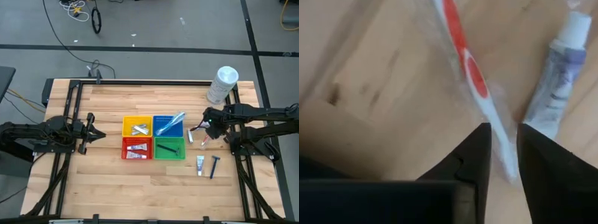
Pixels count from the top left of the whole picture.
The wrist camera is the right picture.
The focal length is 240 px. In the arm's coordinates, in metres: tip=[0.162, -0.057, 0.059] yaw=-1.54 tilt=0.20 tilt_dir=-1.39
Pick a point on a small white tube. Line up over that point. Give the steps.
Small white tube: pixel (556, 82)
Where the gripper would land: (483, 89)
Error right in the image ≈ 0.049 m
Error up in the image ≈ 0.005 m
Image right, in the arm's axes = (cos(yaw), sin(yaw)) = (cos(-1.54), sin(-1.54)) = (0.031, -1.000)
Image up, in the arm's axes = (-sin(yaw), cos(yaw)) = (1.000, 0.031)
Move = error right × image right + error up × image up = 0.049 × (0.031, -1.000) + 0.005 × (1.000, 0.031) = (0.007, -0.049) m
Target = tip + move = (0.162, -0.057) + (0.007, -0.049) = (0.169, -0.106) m
Length of the move = √(0.007² + (-0.049)²) = 0.049 m
Lined up already (within 0.02 m)? 0.049 ≥ 0.02, so no
